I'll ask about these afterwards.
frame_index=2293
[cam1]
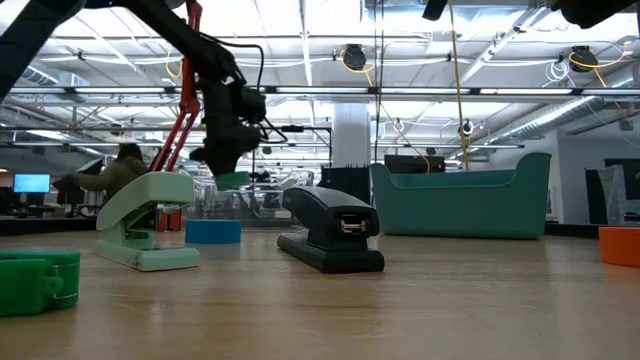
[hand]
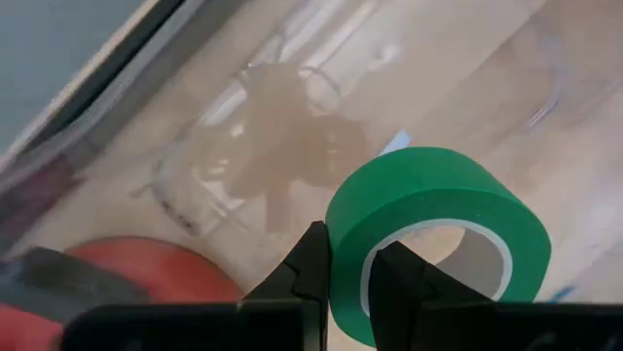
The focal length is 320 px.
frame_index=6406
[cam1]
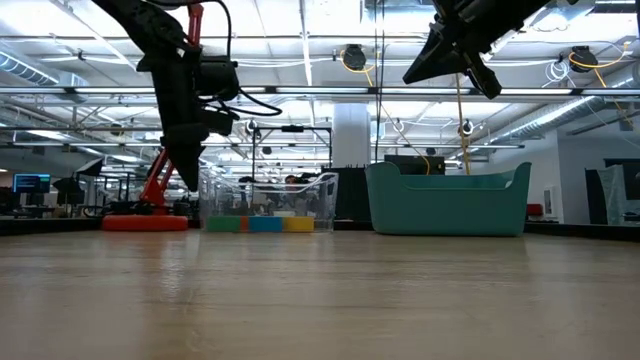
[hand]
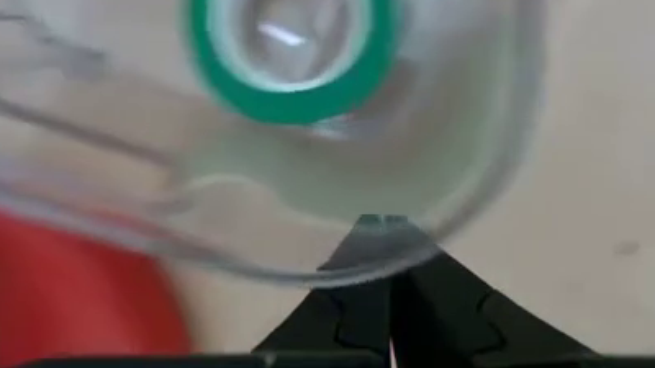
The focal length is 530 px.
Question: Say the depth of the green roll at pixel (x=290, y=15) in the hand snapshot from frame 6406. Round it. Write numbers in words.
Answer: Seventeen centimetres

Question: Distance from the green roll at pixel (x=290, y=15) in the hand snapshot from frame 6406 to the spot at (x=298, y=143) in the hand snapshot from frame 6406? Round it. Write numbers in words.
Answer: Four centimetres

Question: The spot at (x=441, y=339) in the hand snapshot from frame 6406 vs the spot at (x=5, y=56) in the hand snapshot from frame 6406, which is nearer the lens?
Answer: The spot at (x=441, y=339) in the hand snapshot from frame 6406

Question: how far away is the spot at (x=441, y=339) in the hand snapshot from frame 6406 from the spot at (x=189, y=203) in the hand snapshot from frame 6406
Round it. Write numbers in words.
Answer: Fourteen centimetres

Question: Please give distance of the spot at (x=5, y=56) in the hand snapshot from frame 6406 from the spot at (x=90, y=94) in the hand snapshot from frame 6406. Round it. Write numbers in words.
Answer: Four centimetres

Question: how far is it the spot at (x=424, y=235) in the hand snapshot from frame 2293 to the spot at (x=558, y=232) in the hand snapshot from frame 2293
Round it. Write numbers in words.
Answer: Ten centimetres

